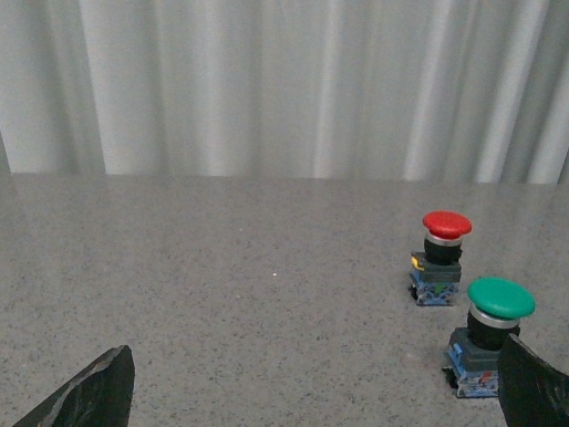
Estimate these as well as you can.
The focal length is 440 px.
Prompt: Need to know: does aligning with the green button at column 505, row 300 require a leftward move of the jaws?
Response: no

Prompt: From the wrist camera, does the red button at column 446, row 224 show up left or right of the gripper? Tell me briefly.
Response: Easy: right.

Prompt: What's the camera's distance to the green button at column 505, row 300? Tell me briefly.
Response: Its depth is about 10.2 inches.

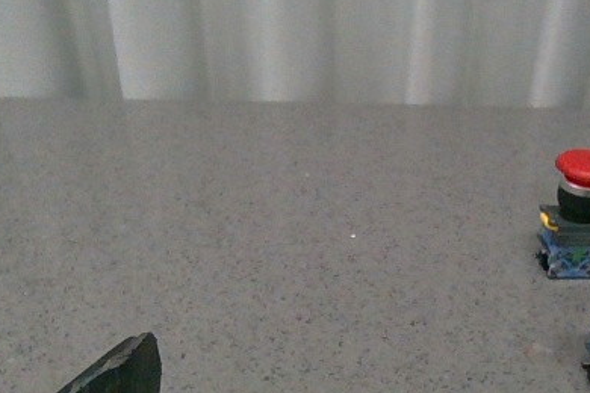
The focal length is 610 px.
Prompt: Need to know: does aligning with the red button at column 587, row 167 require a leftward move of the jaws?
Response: no

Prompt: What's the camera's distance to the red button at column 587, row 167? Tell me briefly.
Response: Its depth is about 13.9 inches.

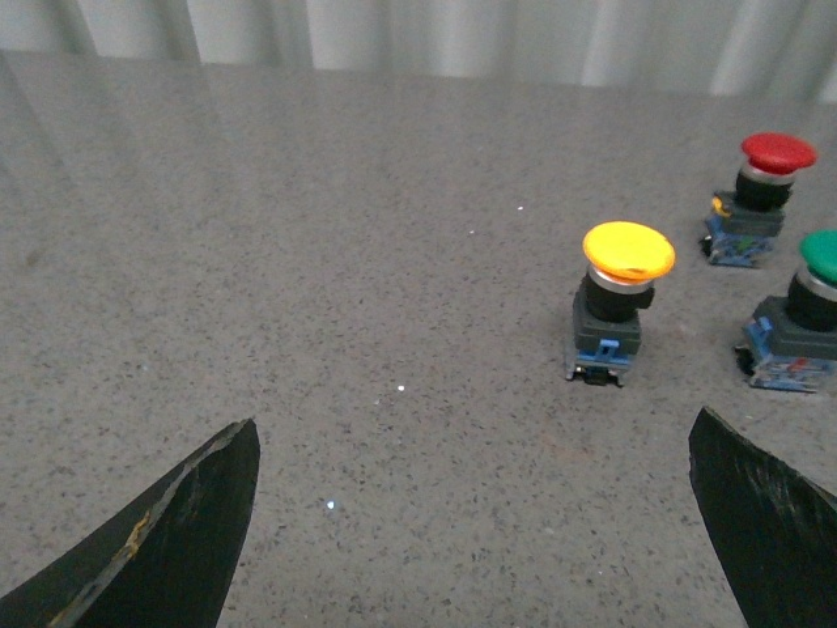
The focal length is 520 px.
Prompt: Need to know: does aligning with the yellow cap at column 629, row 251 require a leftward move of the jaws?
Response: no

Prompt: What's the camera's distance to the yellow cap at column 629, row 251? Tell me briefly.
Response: Its depth is about 8.8 inches.

